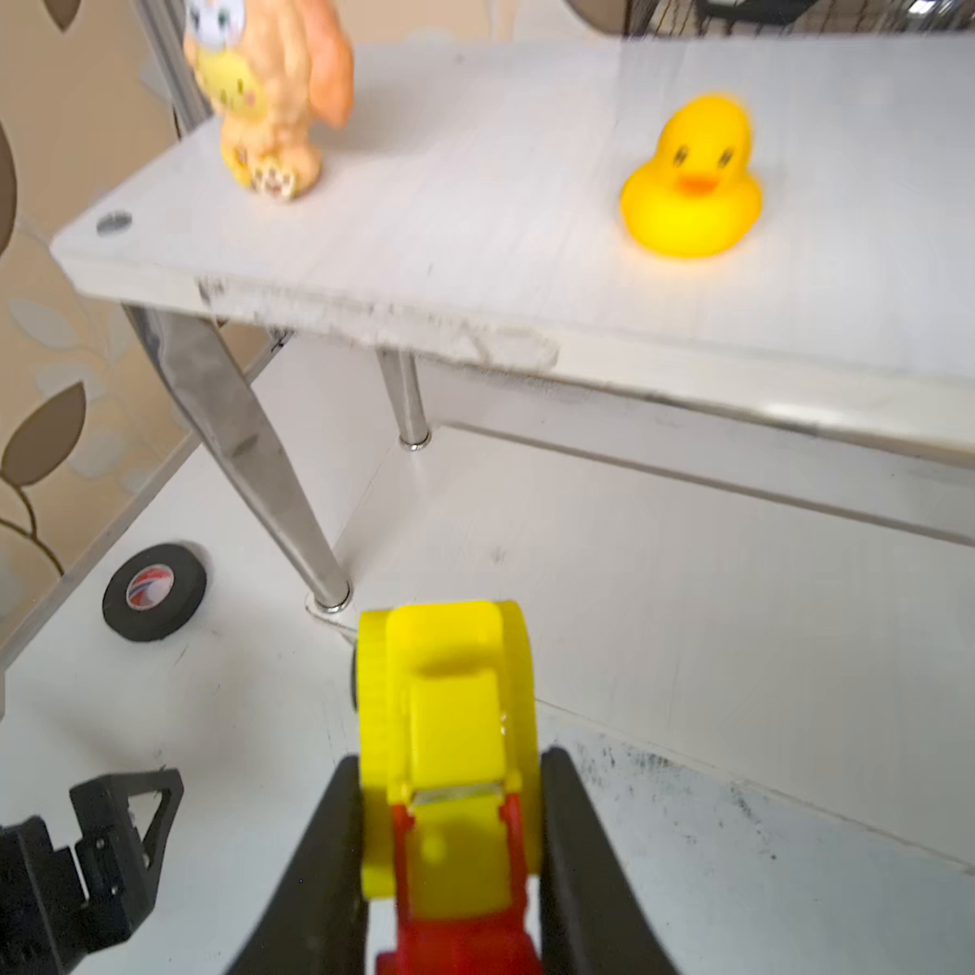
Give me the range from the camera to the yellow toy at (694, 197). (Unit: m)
From the lens, the yellow toy at (694, 197) is about 0.140 m away.
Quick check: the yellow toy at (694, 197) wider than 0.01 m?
yes
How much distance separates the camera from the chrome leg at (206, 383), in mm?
The z-distance from the camera to the chrome leg at (206, 383) is 255 mm.
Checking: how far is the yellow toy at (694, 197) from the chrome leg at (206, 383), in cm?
The direct distance between the yellow toy at (694, 197) and the chrome leg at (206, 383) works out to 21.0 cm.
